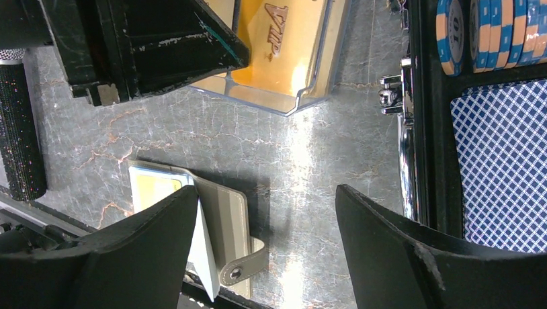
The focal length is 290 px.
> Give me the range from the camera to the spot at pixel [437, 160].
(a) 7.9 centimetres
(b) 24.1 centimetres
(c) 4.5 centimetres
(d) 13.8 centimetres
(d) 13.8 centimetres
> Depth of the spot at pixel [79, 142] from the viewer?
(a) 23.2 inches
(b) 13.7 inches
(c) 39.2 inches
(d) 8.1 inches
(b) 13.7 inches
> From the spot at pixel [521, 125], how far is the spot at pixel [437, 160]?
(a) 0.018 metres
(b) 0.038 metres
(b) 0.038 metres
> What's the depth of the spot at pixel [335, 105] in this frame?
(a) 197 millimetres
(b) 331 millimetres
(a) 197 millimetres
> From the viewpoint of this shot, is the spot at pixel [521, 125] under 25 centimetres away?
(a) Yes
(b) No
(a) Yes
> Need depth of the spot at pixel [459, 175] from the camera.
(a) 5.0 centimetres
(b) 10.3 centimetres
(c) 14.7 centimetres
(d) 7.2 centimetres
(c) 14.7 centimetres
